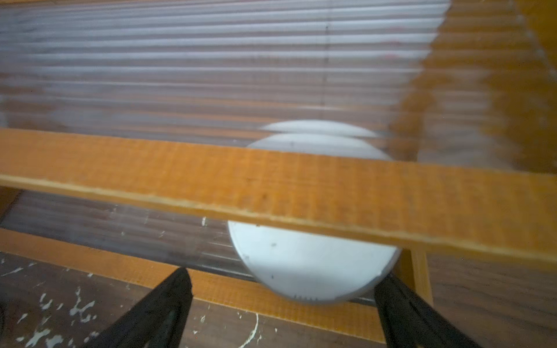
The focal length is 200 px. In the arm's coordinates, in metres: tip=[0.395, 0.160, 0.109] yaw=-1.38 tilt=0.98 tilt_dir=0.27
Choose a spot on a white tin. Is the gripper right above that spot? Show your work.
White tin: pixel (310, 262)
Where the gripper would land: (281, 280)
Gap right in the image ≈ 0.014 m
Gap up in the image ≈ 0.005 m
Image right, in the arm's axes = (cos(yaw), sin(yaw)) = (cos(-1.38), sin(-1.38)) = (0.190, -0.982)
Image up, in the arm's axes = (-sin(yaw), cos(yaw)) = (0.982, 0.190)
Move = gap right × image right + gap up × image up = 0.014 × (0.190, -0.982) + 0.005 × (0.982, 0.190) = (0.008, -0.013) m
Target = tip + move = (0.395, 0.160) + (0.008, -0.013) = (0.403, 0.147) m
Length of the move = √(0.008² + (-0.013)²) = 0.015 m
Lined up (within 0.02 m)? 0.015 < 0.02, so yes
